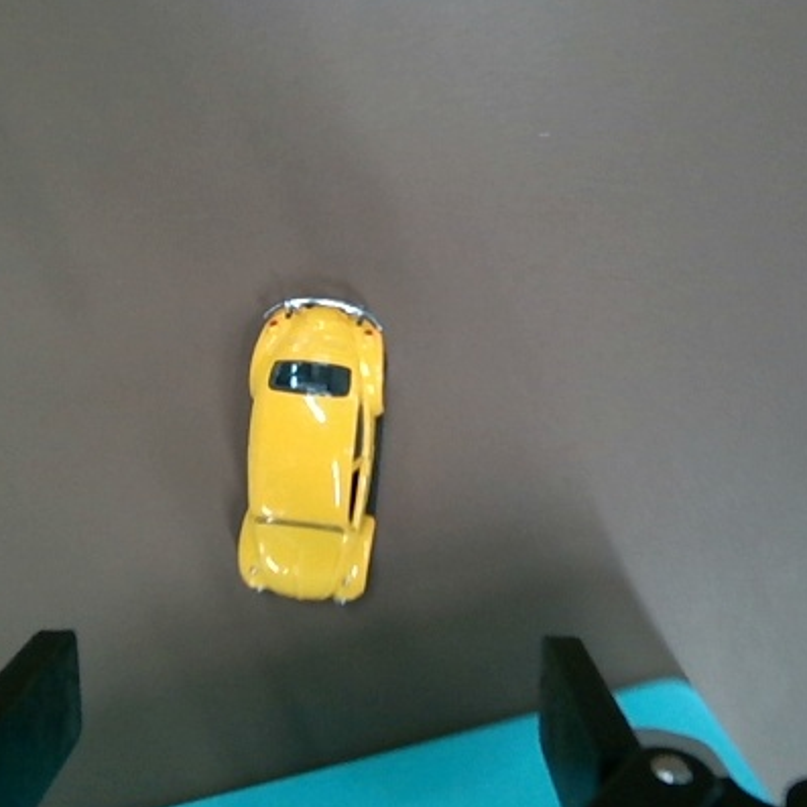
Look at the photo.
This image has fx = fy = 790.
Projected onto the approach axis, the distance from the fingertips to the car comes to 0.094 m.
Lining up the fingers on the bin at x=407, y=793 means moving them 0.026 m to the right and 0.110 m down.
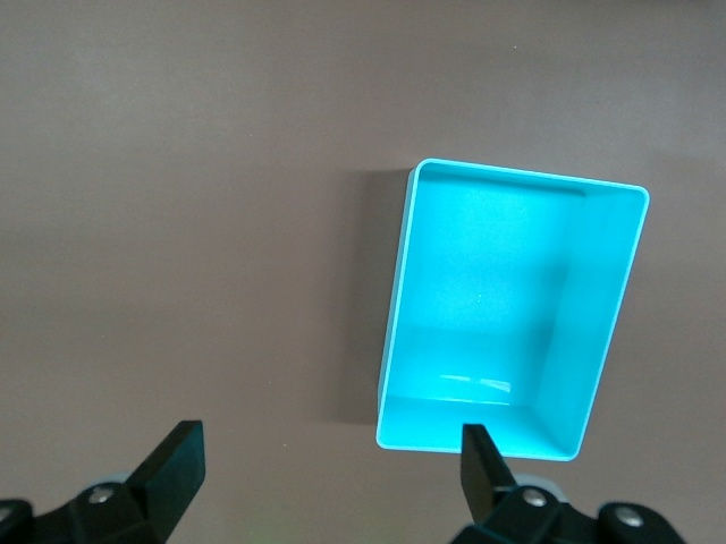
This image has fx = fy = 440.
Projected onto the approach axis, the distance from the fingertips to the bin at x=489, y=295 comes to 0.390 m.
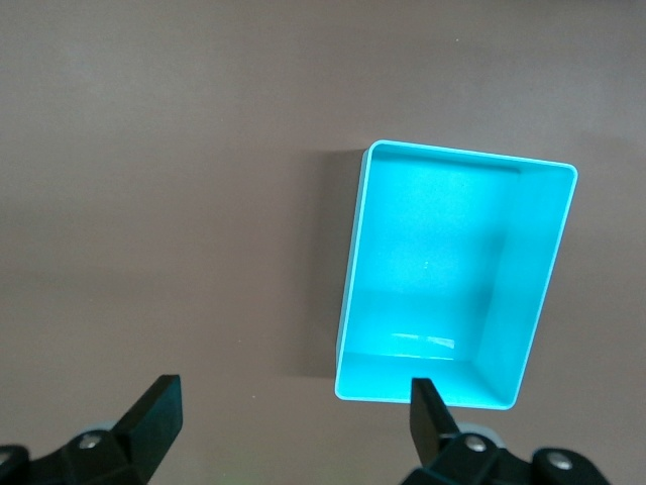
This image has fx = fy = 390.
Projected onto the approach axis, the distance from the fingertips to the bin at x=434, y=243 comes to 0.386 m.
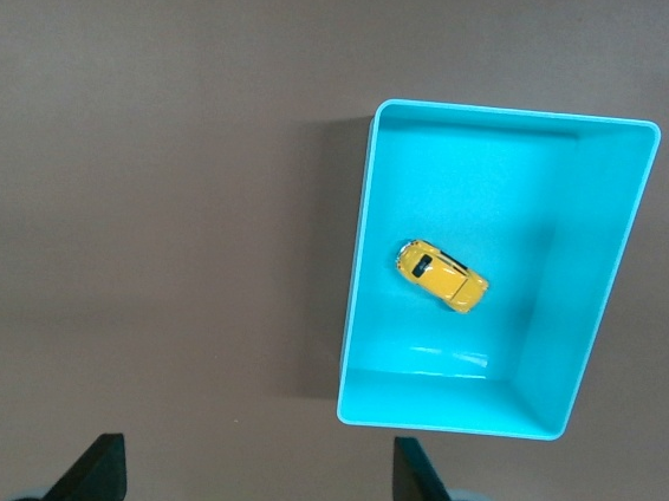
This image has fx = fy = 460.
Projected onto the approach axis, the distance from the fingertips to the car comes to 0.327 m.
